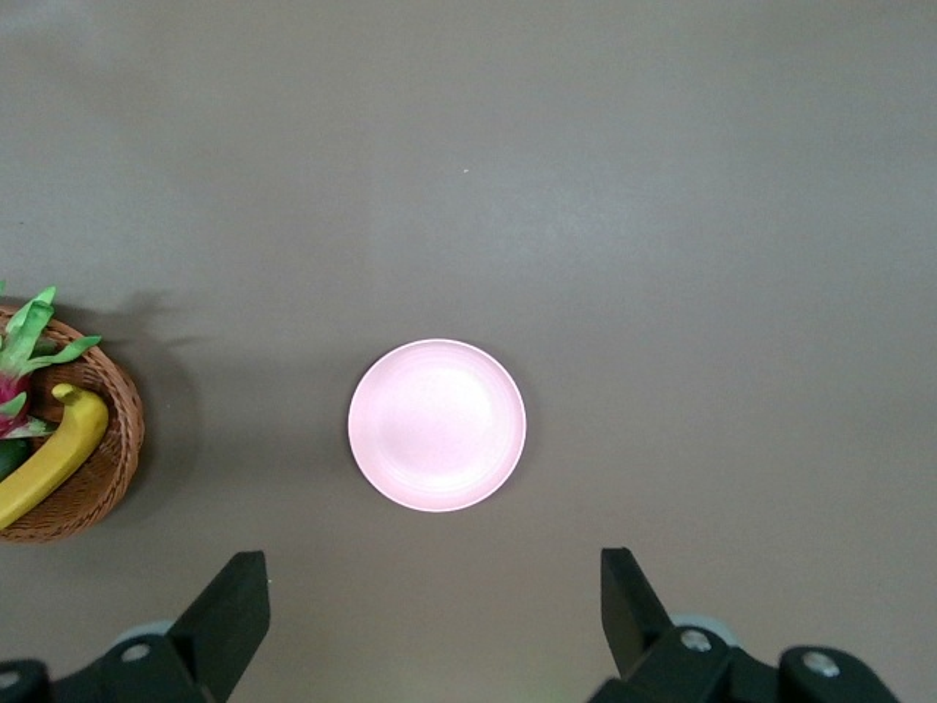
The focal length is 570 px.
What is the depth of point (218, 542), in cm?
66.2
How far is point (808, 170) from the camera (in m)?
0.630
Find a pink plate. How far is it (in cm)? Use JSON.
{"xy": [438, 425], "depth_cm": 64.5}
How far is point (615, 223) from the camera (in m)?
0.630
